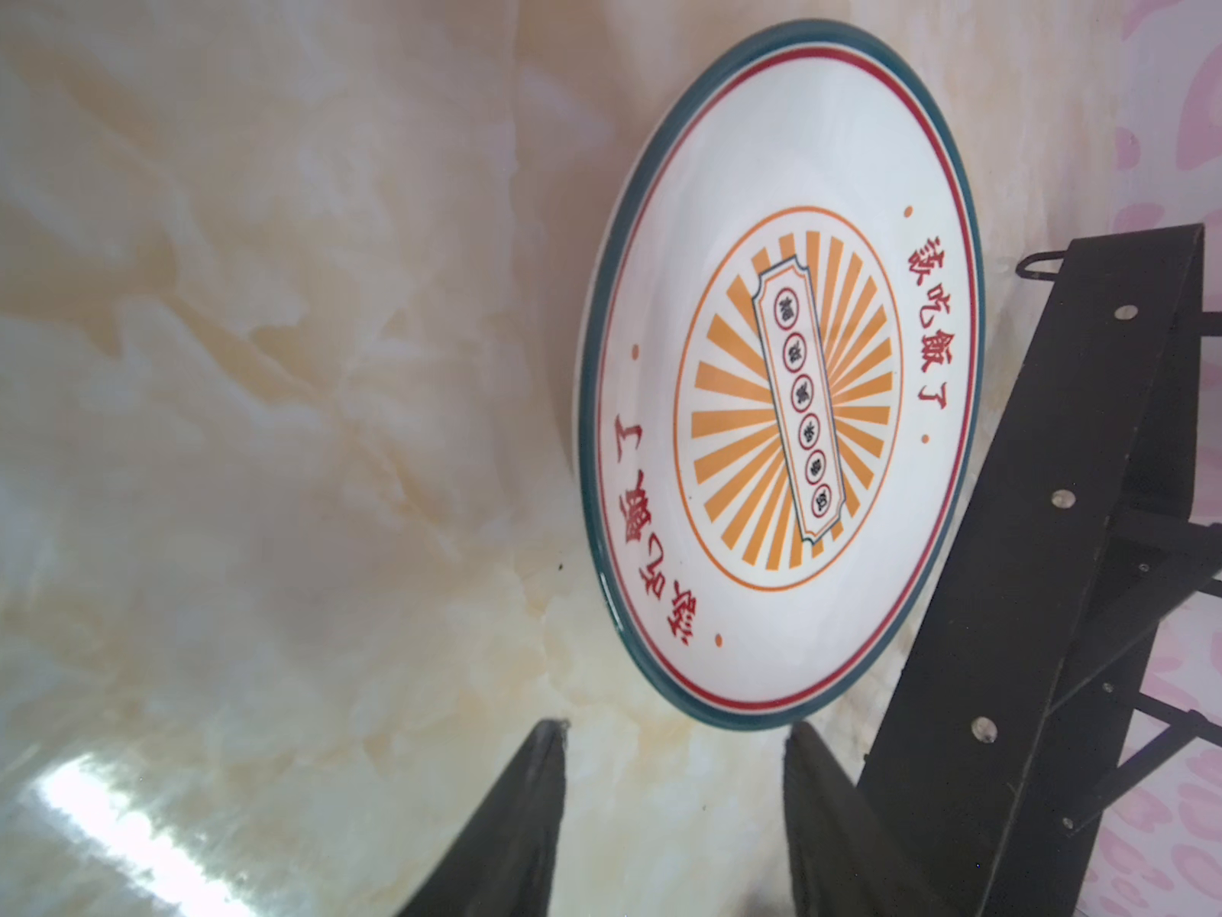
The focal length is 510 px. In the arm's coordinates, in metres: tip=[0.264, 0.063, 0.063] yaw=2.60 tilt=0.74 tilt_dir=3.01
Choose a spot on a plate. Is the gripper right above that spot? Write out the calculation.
Plate: pixel (783, 322)
Spot straight below the gripper: (542, 629)
Offset right in the image: about 0.086 m
Offset up in the image: about 0.076 m
Image right, in the arm's axes = (cos(yaw), sin(yaw)) = (cos(2.60), sin(2.60)) = (-0.857, 0.516)
Image up, in the arm's axes = (-sin(yaw), cos(yaw)) = (-0.516, -0.857)
Move = offset right * image right + offset up * image up = 0.086 * (-0.857, 0.516) + 0.076 * (-0.516, -0.857) = (-0.113, -0.021) m
Target = tip + move = (0.264, 0.063) + (-0.113, -0.021) = (0.151, 0.042) m
Length of the move = sqrt((-0.113)^2 + (-0.021)^2) = 0.115 m
Lined up (within 0.02 m)? 0.115 >= 0.02, so no
